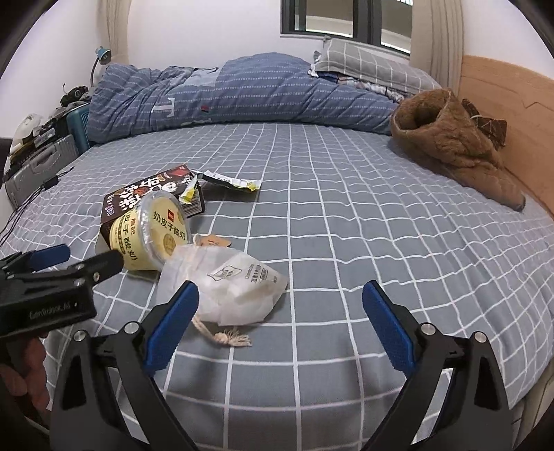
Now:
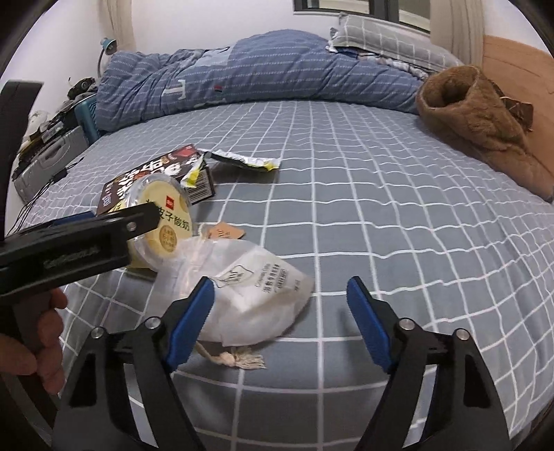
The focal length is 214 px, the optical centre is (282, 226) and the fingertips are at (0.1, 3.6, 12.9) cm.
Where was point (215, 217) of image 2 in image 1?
[206, 229]
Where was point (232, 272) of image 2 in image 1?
[224, 270]
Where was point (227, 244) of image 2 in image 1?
[217, 250]
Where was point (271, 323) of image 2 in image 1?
[256, 308]
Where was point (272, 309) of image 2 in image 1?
[257, 297]
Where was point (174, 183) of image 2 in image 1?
[174, 200]
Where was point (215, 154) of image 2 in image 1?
[205, 175]
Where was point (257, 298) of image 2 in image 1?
[247, 287]
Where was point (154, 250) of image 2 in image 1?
[159, 253]
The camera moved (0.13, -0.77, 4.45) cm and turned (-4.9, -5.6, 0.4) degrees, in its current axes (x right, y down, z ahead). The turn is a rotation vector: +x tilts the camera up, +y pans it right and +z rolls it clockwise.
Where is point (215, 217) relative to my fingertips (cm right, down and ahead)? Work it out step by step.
In image 1: (206, 229)
Lens distortion: too large to triangulate
Estimated depth ~ 22.3 cm
Right of the camera ~ -7.2 cm
Down from the camera ~ -0.9 cm
Offset = (right, down, depth) - fingertips = (-7.2, -0.9, 22.3) - (0.1, 3.6, 12.9) = (-7.3, -4.5, 9.4) cm
Between the fingers? no
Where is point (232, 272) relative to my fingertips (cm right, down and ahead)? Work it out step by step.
In image 1: (224, 270)
Lens distortion: small
Without the rotation = (224, 270) rotated by (4.9, 5.6, -0.4) degrees = (247, 251)
Disparity in y = 251 - 272 = -21 px
Pixels from centre = 251 - 226 = 25 px
Depth = (focal length * move down - pixels from centre * move ahead) / disparity = (214 * (-0.77) - 25 * 4.45) / (-21) = (-164.78 - 111.25) / (-21) = -276.03 / (-21) = 13.1 cm
Right of the camera = (x - centre x) * depth / focal length = (232 - 282) * 13.1 / 214 = -3.1 cm
Down from the camera = (y - centre y) * depth / focal length = (272 - 226) * 13.1 / 214 = 2.8 cm
Offset = (right, down, depth) - fingertips = (-3.1, 2.8, 13.1) - (0.1, 3.6, 12.9) = (-3.2, -0.8, 0.2) cm
Between the fingers? maybe
